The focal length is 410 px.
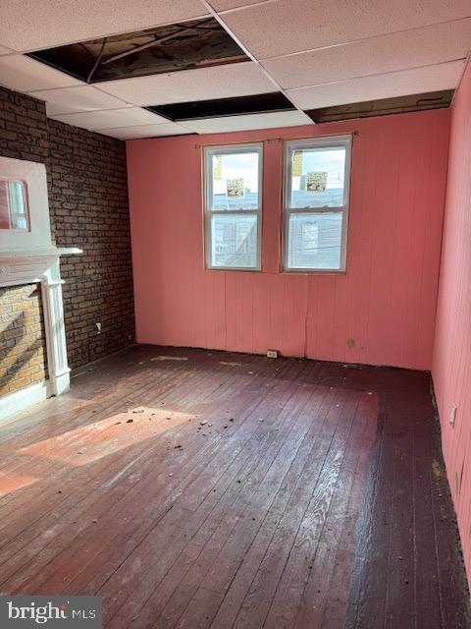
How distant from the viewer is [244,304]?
5.11 m

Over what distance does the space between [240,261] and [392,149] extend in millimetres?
2048

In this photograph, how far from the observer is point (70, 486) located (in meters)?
2.48

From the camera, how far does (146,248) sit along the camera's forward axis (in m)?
5.46

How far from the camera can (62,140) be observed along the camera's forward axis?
4.26 meters

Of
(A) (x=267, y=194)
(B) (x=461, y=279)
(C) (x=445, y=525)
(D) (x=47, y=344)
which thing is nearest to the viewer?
(C) (x=445, y=525)

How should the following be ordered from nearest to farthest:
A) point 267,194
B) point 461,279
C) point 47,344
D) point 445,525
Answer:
1. point 445,525
2. point 461,279
3. point 47,344
4. point 267,194

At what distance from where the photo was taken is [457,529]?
206 centimetres

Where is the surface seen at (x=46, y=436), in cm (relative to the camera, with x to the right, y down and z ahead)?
(-143, 92, 310)

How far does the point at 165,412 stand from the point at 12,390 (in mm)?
1312

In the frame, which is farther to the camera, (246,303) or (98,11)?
(246,303)

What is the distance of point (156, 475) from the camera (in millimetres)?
2596

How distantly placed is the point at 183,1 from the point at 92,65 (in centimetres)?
130

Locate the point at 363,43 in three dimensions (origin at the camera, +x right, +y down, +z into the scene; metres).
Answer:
(0.79, -1.66, 2.52)

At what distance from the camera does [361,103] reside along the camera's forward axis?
3.94 metres

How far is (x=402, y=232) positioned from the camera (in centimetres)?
430

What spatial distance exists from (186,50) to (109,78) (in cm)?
66

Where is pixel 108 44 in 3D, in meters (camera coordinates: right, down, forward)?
(-0.88, -1.86, 2.83)

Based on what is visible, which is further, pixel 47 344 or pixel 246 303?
pixel 246 303

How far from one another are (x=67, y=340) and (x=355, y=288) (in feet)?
10.6

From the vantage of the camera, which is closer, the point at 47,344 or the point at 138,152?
the point at 47,344

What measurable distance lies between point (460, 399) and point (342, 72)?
2.39 metres

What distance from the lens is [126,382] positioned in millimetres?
4258
